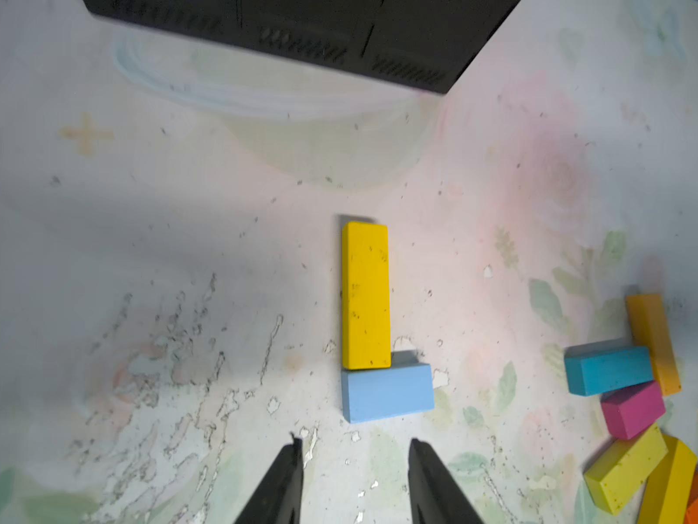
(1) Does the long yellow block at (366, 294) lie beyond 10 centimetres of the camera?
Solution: Yes.
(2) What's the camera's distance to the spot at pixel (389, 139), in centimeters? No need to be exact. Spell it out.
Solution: Twenty-three centimetres.
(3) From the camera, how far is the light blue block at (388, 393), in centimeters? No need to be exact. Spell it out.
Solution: Eighteen centimetres.
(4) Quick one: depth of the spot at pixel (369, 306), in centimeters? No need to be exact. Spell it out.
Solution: Nineteen centimetres.
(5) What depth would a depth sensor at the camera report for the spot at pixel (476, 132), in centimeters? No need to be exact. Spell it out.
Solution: Twenty-six centimetres.
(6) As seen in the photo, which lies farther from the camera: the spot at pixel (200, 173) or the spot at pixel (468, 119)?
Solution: The spot at pixel (468, 119).
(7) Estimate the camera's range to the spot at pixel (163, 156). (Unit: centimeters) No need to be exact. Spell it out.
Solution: Eighteen centimetres.
